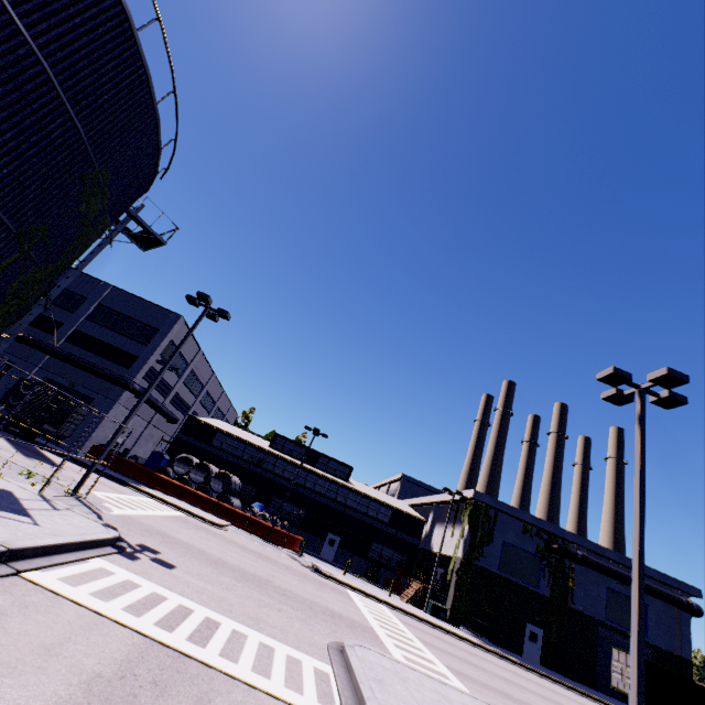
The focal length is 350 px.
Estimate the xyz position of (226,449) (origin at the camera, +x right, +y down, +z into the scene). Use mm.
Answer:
(-14469, 11183, 40438)

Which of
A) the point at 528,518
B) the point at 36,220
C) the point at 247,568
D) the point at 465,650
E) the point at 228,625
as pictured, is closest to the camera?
the point at 228,625

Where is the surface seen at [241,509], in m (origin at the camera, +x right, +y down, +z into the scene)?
(-11.93, 16.92, 38.00)

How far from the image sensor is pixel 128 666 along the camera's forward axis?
17.1 feet

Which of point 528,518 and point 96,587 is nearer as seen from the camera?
point 96,587

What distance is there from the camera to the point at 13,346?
3247 cm

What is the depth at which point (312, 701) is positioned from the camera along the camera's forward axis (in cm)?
667

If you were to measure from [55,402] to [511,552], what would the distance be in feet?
122

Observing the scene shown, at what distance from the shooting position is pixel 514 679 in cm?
1881

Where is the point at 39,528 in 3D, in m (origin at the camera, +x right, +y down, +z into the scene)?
(-7.40, 4.15, 8.33)

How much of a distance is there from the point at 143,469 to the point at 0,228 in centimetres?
2662

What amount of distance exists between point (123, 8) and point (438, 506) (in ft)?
148

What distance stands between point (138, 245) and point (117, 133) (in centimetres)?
809

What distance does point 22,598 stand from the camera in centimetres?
573

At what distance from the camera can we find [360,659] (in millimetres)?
9430

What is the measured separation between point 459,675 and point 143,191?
2392cm

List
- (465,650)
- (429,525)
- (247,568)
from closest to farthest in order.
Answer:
(247,568) < (465,650) < (429,525)

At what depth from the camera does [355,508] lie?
39844 mm

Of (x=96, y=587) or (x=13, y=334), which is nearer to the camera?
(x=96, y=587)

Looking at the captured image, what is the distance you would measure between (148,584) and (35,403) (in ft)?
68.0

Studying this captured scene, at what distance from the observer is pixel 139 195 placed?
49.9 feet

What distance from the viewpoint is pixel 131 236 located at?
17.7 metres

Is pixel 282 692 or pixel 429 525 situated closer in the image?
pixel 282 692
